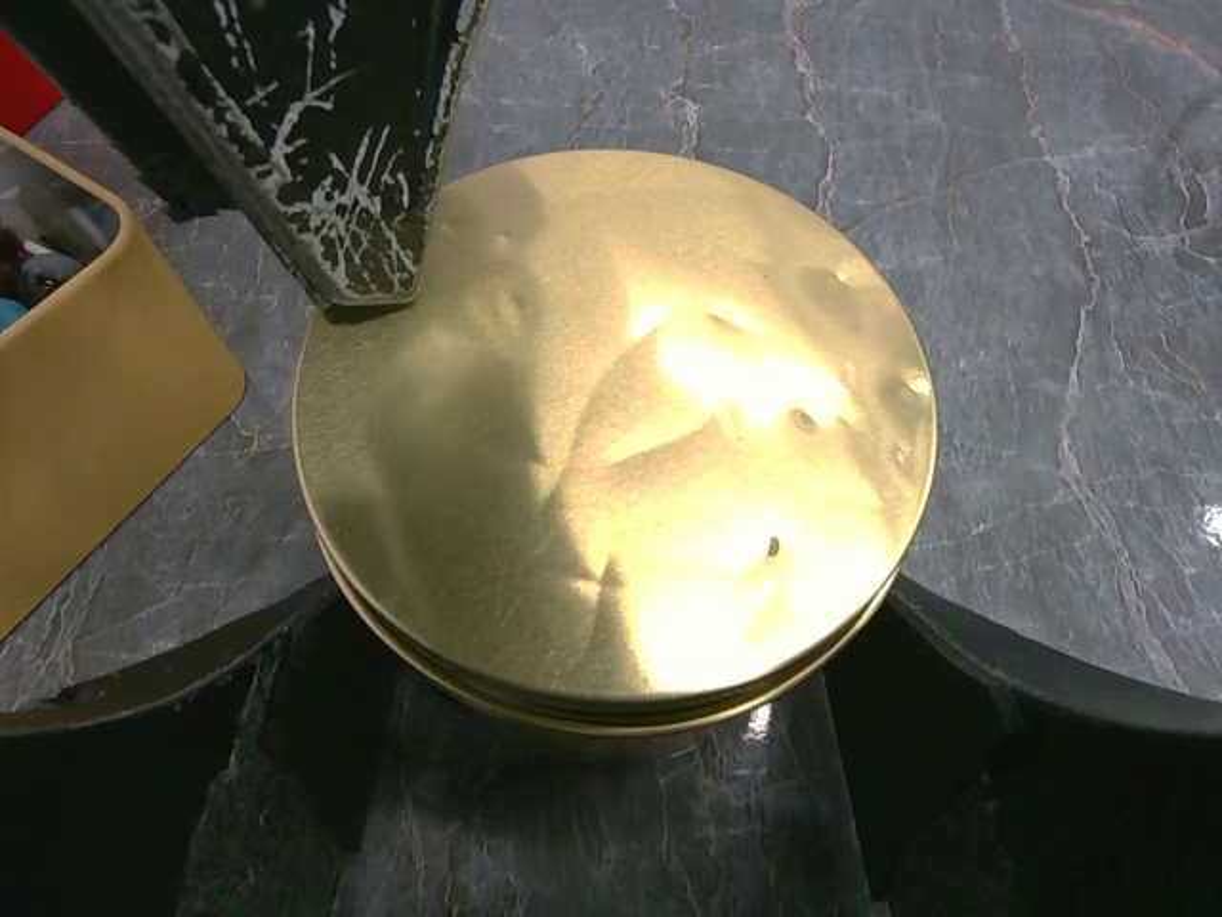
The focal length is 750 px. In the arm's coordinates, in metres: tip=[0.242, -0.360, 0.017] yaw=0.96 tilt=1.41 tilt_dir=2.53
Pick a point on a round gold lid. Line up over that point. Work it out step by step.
Round gold lid: at (625, 469)
Where the gripper would land: (614, 554)
Error right in the image ≈ 0.003 m
Error up in the image ≈ -0.015 m, after correcting for the viewing angle (in raw pixels, the point is above the landing spot)
Image right, in the arm's axes = (cos(yaw), sin(yaw)) = (cos(0.96), sin(0.96)) = (0.574, 0.819)
Image up, in the arm's axes = (-sin(yaw), cos(yaw)) = (-0.819, 0.574)
Move = error right × image right + error up × image up = 0.003 × (0.574, 0.819) + (-0.015) × (-0.819, 0.574) = (0.014, -0.006) m
Goal = tip + move = (0.242, -0.360) + (0.014, -0.006) = (0.256, -0.366) m
Distance to move = √(0.014² + (-0.006)²) = 0.015 m
Lined up already (within 0.02 m)? 0.015 < 0.02, so yes
